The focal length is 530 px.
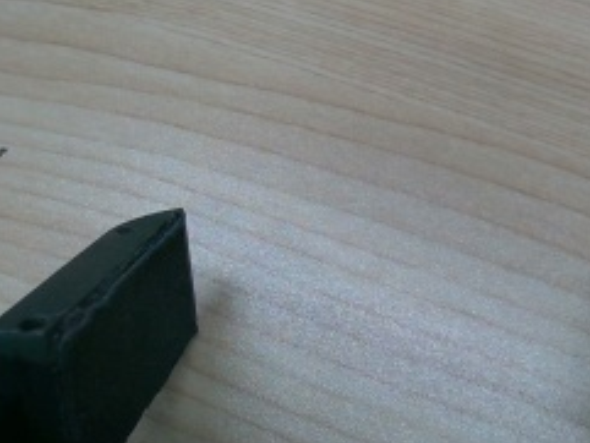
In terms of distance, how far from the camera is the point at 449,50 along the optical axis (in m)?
0.123

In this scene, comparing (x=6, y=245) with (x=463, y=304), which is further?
(x=6, y=245)

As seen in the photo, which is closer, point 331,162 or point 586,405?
point 586,405

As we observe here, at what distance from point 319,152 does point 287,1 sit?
0.156 ft

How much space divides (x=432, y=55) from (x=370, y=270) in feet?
0.185

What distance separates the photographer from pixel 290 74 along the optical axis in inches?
4.98

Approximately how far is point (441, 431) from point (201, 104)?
8.6 cm

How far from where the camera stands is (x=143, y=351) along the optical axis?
0.076m

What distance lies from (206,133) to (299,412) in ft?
0.207

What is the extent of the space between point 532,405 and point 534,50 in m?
0.082

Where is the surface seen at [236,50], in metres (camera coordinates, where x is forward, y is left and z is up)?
(0.132, 0.014, 0.042)

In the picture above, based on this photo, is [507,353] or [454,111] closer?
[507,353]

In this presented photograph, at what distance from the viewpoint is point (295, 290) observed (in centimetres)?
10.4

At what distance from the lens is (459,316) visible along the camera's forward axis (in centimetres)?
9.6

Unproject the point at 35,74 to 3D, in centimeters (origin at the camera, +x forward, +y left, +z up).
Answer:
(13.7, 6.1, 3.5)

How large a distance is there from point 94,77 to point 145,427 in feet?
0.269

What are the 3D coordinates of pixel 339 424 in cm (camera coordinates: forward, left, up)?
(9.2, -0.8, -3.5)

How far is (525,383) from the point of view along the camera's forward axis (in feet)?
0.294

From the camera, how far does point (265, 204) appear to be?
11.3 centimetres

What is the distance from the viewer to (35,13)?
0.147 m

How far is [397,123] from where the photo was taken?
0.116 meters
